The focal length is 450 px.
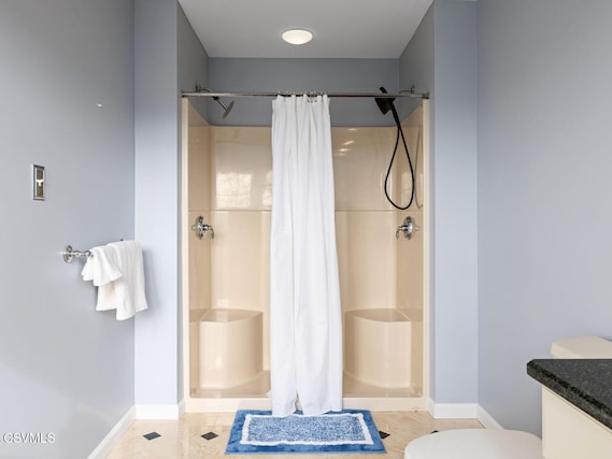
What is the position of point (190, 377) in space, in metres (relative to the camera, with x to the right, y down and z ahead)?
(-0.70, 0.90, 2.74)

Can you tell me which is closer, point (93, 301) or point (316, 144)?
point (93, 301)

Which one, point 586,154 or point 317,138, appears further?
point 317,138

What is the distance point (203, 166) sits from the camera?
323cm

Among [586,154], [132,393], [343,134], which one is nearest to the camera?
[586,154]

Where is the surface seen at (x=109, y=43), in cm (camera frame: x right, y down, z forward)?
(-97, -91, 222)

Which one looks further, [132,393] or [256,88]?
[256,88]

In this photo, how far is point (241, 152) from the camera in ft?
11.5

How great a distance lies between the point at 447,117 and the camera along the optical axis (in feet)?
8.56

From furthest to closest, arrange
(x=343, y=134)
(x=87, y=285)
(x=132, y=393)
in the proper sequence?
(x=343, y=134), (x=132, y=393), (x=87, y=285)

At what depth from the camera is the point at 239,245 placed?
11.5 ft

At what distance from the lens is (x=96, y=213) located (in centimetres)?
208

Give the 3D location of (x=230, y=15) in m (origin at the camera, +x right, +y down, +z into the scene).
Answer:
(-0.46, -1.32, 2.79)

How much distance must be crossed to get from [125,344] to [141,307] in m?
0.27

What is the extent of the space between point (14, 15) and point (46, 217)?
68cm

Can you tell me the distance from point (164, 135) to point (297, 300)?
1.21m

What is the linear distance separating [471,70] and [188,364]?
2396 mm

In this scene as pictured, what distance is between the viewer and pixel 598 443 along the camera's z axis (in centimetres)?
80

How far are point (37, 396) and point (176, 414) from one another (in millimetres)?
1113

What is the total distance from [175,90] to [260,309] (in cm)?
172

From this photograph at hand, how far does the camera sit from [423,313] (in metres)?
2.72

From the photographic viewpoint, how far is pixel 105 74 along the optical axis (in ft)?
7.16

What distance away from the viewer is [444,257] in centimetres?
259
